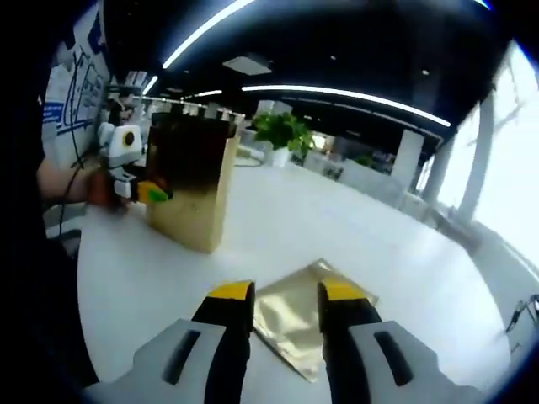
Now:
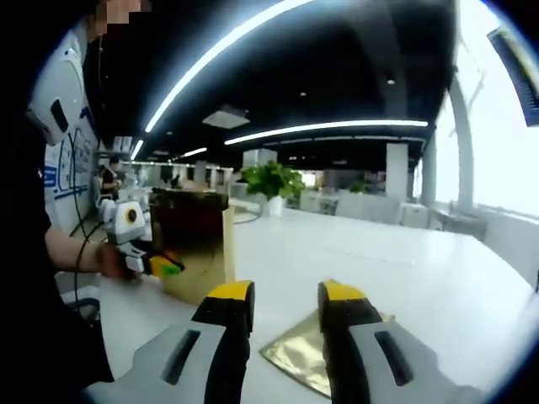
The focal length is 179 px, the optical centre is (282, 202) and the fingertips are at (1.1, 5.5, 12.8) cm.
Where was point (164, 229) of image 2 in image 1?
[160, 154]
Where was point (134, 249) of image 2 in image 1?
[125, 173]
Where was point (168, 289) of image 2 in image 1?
[154, 221]
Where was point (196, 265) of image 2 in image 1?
[186, 197]
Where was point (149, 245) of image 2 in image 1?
[141, 170]
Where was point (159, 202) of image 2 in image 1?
[160, 124]
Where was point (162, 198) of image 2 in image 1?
[164, 119]
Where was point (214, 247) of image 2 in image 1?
[209, 183]
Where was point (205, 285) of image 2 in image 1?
[193, 221]
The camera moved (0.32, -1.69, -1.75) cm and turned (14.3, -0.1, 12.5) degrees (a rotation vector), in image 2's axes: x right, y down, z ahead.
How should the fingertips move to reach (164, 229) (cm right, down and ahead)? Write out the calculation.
In image 1: (160, 154)
Lens distortion: too large to triangulate
Depth ≈ 20.4 cm
Right of the camera ≈ -16.1 cm
Down from the camera ≈ 3.6 cm
Offset = (right, down, depth) - fingertips = (-16.1, 3.6, 20.4) - (1.1, 5.5, 12.8) = (-17.2, -1.9, 7.6) cm
Between the fingers? no
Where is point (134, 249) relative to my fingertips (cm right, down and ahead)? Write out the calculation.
In image 1: (125, 173)
Lens distortion: too large to triangulate
Depth ≈ 20.4 cm
Right of the camera ≈ -23.6 cm
Down from the camera ≈ 7.5 cm
Offset = (right, down, depth) - fingertips = (-23.6, 7.5, 20.4) - (1.1, 5.5, 12.8) = (-24.7, 2.0, 7.6) cm
Between the fingers? no
